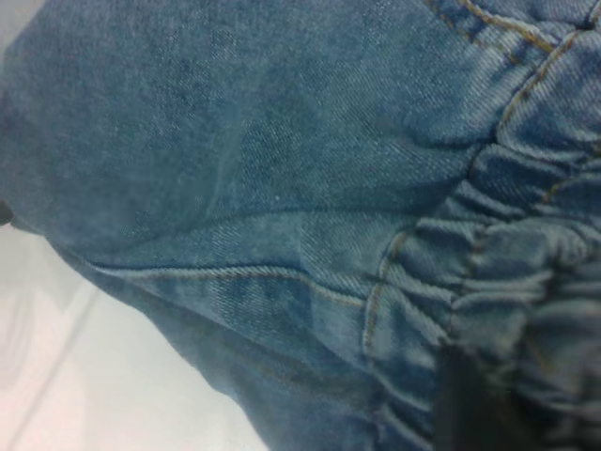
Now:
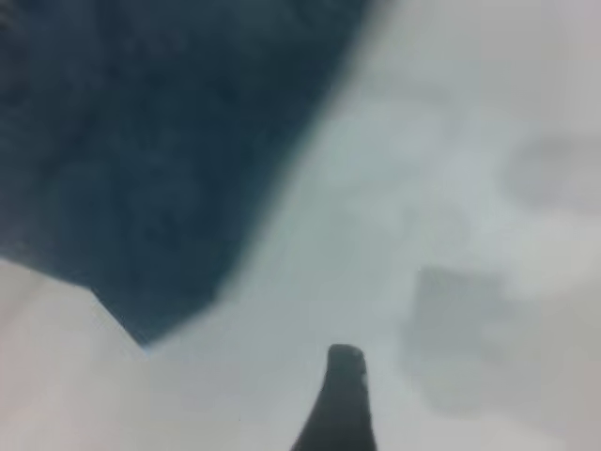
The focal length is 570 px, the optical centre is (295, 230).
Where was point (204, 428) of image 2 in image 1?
out of view
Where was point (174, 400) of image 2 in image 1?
out of view
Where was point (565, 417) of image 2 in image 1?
out of view
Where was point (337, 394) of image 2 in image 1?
on the gripper
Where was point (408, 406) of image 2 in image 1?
out of view
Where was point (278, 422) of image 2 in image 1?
out of view
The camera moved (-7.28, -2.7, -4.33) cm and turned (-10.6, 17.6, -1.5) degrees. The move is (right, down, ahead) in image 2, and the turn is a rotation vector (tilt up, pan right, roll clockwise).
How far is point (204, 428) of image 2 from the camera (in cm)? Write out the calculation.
Same point in image 1: out of view, so can't triangulate
Depth: about 25.1 cm
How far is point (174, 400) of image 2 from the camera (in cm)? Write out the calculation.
Same point in image 1: out of view, so can't triangulate
Depth: about 25.6 cm
